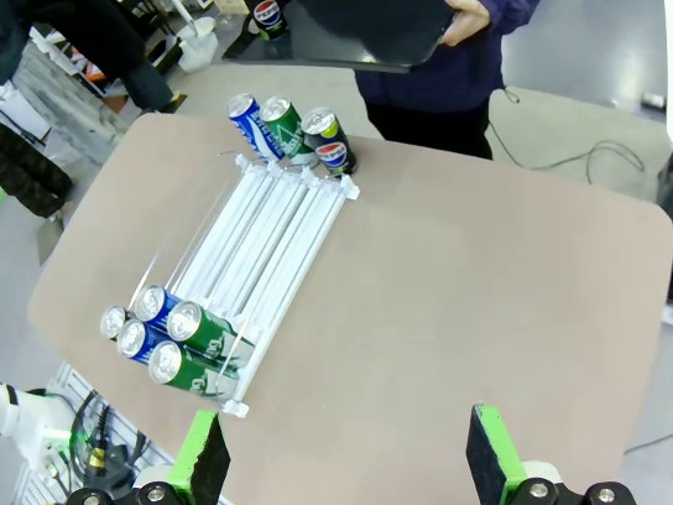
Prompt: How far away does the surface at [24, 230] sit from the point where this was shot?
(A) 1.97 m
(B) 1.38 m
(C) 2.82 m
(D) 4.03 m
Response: C

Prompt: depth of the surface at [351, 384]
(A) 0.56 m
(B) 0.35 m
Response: A

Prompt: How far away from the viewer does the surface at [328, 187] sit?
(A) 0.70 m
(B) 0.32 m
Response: A

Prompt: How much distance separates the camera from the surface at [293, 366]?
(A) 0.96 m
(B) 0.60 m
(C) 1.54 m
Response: B

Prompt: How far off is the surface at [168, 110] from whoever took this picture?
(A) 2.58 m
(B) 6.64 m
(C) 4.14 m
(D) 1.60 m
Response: A

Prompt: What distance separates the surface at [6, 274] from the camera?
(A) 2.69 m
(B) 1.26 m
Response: A

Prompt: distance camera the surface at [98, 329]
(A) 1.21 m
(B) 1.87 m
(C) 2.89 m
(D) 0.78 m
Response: D

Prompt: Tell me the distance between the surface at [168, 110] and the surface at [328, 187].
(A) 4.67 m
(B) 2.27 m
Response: B

